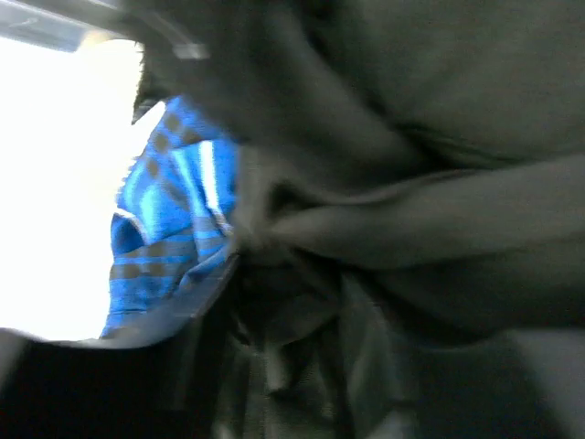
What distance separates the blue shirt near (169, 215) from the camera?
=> 5.8 in
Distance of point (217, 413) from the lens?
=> 4.2 in
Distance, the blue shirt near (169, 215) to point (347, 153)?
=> 3.1 in
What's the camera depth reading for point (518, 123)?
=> 3.7 in
